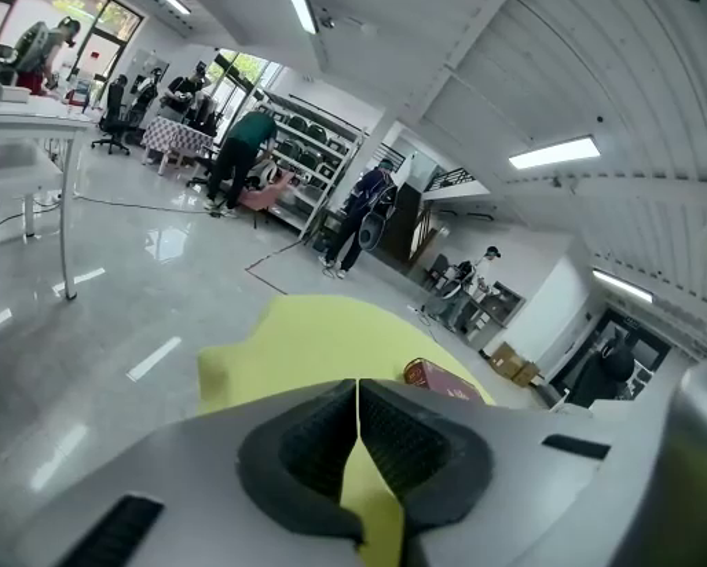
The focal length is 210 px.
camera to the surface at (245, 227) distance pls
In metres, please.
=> 2.34
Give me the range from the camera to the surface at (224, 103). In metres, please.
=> 4.52
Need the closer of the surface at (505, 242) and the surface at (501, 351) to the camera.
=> surface at (501, 351)
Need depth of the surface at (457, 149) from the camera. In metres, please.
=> 3.01
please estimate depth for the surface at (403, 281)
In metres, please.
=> 4.02
